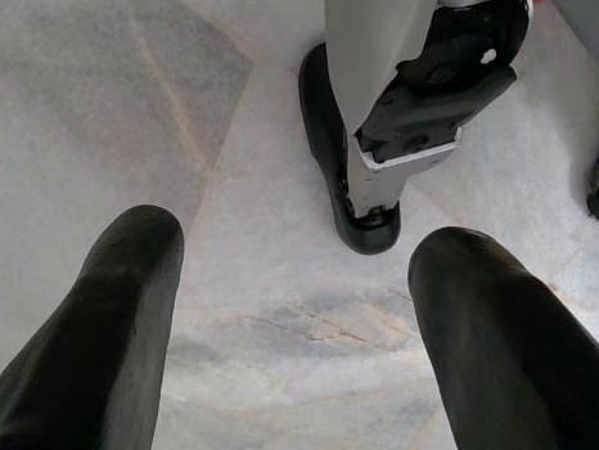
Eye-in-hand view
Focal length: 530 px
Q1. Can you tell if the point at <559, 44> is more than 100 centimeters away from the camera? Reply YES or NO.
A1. NO

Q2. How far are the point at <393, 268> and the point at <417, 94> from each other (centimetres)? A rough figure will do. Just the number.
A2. 32

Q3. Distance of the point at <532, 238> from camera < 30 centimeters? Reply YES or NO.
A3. NO

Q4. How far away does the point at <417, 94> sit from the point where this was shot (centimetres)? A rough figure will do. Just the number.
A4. 26

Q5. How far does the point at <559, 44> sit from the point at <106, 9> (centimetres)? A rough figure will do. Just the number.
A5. 43

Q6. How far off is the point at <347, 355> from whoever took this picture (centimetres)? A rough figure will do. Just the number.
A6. 58

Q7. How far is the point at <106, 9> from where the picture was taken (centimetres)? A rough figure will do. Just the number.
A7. 47

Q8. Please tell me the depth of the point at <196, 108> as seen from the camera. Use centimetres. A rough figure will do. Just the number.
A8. 50

